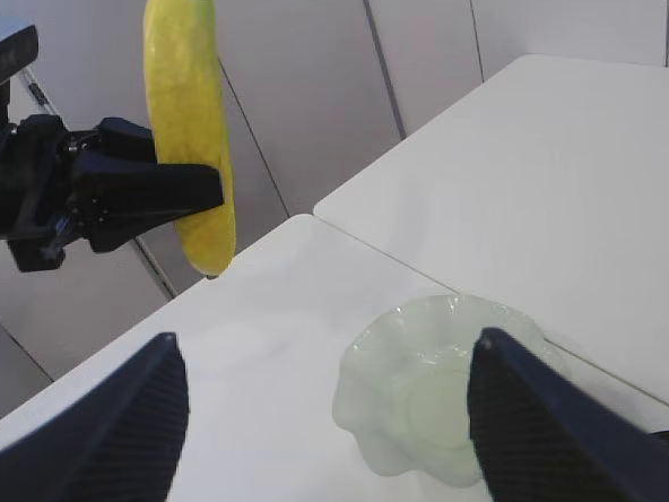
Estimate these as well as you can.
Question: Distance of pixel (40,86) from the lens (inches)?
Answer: 44.9 in

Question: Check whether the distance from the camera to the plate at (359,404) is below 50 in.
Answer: yes

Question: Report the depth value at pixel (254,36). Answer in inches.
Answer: 53.2 in

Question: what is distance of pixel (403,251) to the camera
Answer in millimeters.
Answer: 800 mm

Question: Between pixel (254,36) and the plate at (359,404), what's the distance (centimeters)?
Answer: 105.1 cm

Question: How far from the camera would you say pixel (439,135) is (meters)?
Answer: 1.022 m

